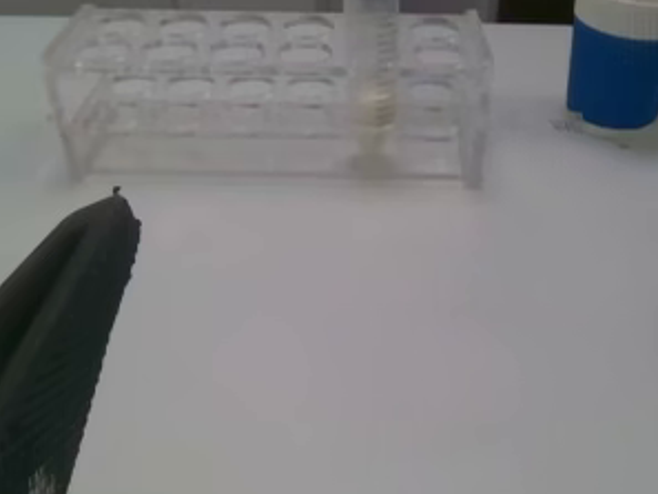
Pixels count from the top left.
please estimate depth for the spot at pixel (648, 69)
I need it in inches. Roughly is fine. 17 inches
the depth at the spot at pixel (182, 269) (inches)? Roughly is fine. 14 inches
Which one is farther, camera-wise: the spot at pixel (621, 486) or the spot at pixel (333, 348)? The spot at pixel (333, 348)
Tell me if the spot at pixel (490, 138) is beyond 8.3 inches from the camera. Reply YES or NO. YES
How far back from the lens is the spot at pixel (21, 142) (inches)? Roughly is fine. 18 inches
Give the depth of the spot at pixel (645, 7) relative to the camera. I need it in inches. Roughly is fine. 16 inches
